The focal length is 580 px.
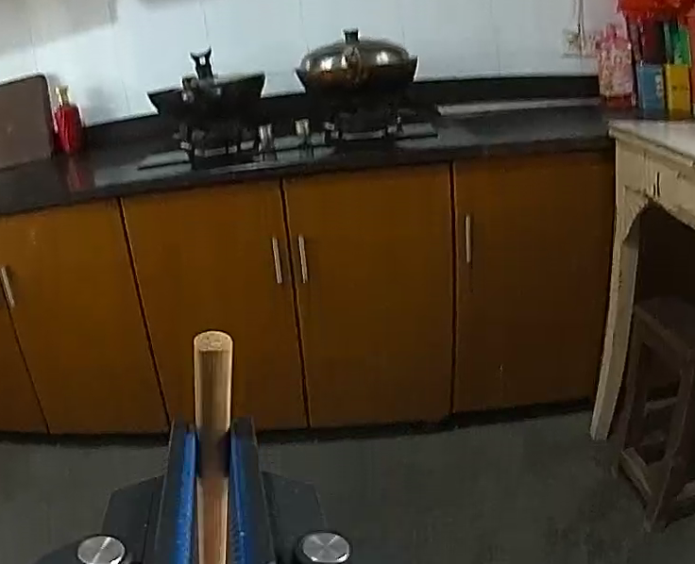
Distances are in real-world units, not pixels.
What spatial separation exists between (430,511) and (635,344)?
585mm

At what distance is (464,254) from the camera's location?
131.7 centimetres

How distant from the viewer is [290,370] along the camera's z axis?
1.419 metres

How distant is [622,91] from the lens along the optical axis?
5.296 ft

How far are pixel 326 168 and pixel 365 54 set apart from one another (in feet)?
1.097

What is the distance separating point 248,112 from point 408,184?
47.6 cm

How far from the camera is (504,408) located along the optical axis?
1567 mm

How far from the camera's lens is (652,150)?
100.8 centimetres

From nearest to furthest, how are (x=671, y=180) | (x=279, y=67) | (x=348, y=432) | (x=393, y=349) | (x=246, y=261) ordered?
(x=671, y=180), (x=246, y=261), (x=393, y=349), (x=348, y=432), (x=279, y=67)

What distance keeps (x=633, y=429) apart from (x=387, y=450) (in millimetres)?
628

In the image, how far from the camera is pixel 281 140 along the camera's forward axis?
1.373 metres

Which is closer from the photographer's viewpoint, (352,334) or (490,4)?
(352,334)

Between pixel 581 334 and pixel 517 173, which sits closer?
pixel 517 173

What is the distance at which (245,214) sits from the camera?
1.261 meters

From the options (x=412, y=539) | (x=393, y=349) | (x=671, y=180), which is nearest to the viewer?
(x=671, y=180)

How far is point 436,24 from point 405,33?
10.3cm

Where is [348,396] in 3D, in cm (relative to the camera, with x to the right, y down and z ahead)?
(0.8, 28.8, 146.1)

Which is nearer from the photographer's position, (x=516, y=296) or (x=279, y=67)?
(x=516, y=296)

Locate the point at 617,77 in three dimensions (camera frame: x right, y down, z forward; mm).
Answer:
(870, -617, 1604)

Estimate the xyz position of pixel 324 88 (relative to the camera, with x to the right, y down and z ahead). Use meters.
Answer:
(-0.044, -0.476, 1.384)

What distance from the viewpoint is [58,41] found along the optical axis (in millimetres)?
1592

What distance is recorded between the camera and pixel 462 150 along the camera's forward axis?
1225 mm

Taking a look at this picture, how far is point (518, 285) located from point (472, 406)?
0.353 m
